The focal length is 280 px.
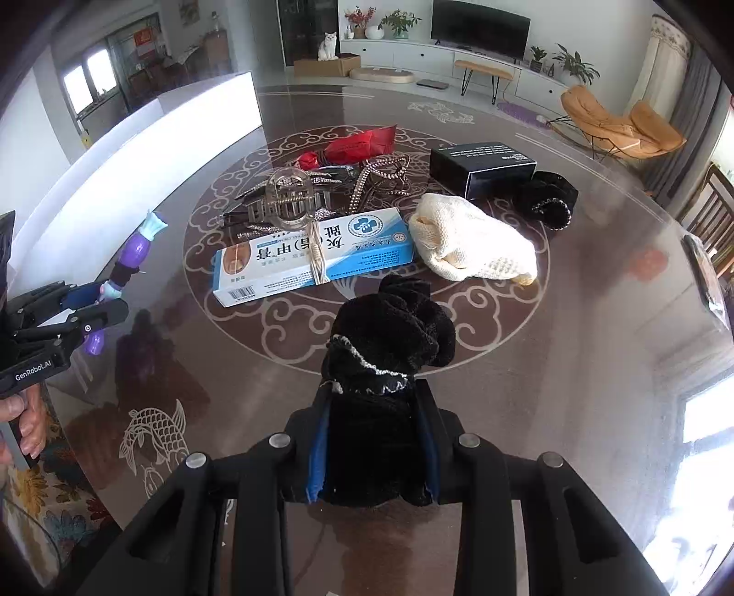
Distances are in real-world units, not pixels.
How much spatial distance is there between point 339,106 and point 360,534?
1.735ft

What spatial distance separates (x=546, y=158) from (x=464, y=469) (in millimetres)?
424

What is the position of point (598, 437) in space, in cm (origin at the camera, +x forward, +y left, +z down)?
(13.6, -15.9, 8.5)

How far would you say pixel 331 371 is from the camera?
11.3 centimetres

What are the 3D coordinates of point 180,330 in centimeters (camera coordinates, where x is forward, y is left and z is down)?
(17.8, 14.4, 1.2)

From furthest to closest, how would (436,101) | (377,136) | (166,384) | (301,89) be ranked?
(301,89) → (436,101) → (377,136) → (166,384)

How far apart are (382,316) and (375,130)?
0.185 metres

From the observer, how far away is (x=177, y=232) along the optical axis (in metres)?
0.230

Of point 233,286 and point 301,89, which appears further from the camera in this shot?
point 301,89

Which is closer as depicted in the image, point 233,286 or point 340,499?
point 340,499

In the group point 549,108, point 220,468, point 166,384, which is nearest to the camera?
point 220,468

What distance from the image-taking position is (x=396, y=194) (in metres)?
0.243

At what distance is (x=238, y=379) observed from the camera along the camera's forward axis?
0.162 meters

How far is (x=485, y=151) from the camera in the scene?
0.231 m

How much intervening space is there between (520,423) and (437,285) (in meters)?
0.109

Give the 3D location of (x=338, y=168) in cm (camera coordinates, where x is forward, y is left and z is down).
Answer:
(22.7, 3.0, -13.1)

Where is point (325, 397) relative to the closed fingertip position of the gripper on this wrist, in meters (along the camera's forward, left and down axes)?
(-0.028, 0.018, -0.006)

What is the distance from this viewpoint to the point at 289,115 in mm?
360

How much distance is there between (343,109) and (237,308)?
371 mm

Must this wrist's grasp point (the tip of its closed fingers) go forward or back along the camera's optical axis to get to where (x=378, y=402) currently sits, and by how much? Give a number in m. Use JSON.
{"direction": "back", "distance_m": 0.027}

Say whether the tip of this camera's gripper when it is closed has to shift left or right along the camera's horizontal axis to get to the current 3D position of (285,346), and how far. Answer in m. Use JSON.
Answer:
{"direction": "left", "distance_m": 0.056}

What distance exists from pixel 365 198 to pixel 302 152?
0.130m

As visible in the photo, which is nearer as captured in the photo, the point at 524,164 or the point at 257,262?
the point at 257,262

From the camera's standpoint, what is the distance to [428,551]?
0.113m

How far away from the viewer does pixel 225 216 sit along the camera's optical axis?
0.714 ft

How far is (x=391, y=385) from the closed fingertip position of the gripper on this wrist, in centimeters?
2.5

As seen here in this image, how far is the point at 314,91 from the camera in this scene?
430 millimetres
